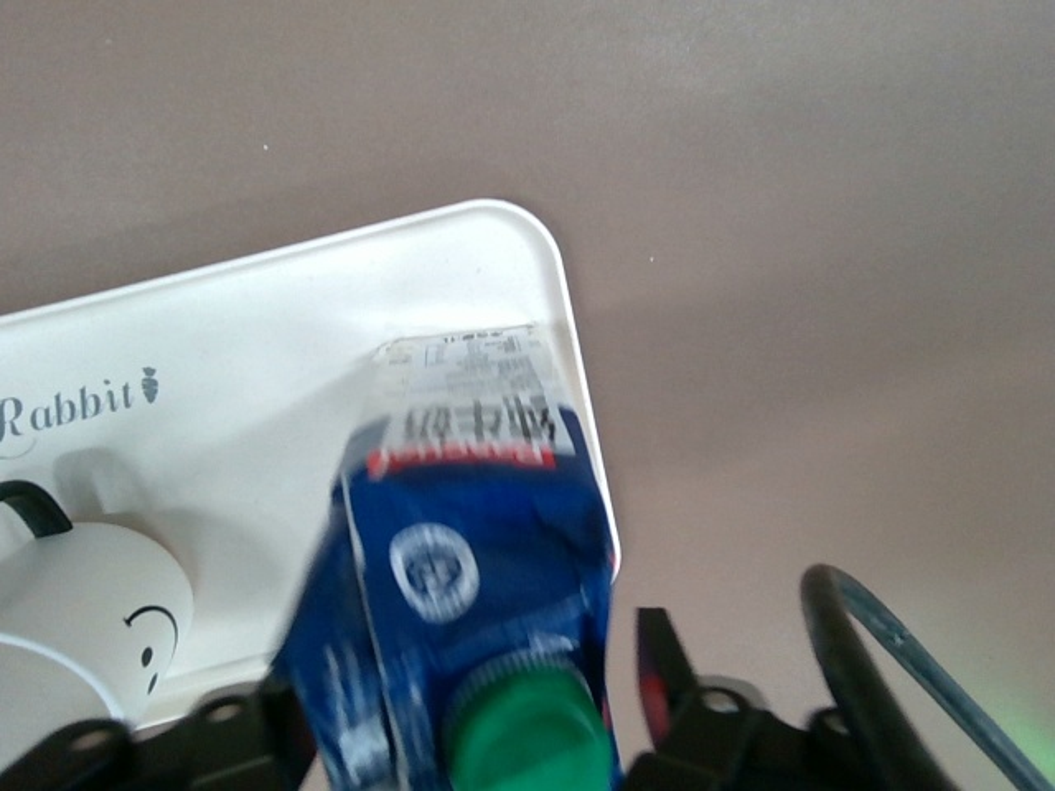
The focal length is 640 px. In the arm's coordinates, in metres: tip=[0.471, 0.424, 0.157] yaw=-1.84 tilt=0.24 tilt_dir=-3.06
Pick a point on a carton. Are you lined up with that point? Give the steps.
Carton: at (468, 679)
Going straight down, the gripper lands at: (478, 414)
Offset right in the picture ≈ -0.004 m
Offset up in the picture ≈ 0.026 m (measured parallel to the ground, though from here the point appears below the landing spot)
Picture right, in the arm's axes = (cos(yaw), sin(yaw)) = (cos(-1.84), sin(-1.84)) = (-0.266, -0.964)
Picture up, in the arm's axes = (-sin(yaw), cos(yaw)) = (0.964, -0.266)
Move = offset right · picture right + offset up · picture up = -0.004 · (-0.266, -0.964) + 0.026 · (0.964, -0.266) = (0.026, -0.003) m
New position = tip + move = (0.471, 0.424) + (0.026, -0.003) = (0.497, 0.421) m
Distance to move = √(0.026² + (-0.003)²) = 0.026 m
Lined up (within 0.02 m)? 0.026 ≥ 0.02, so no
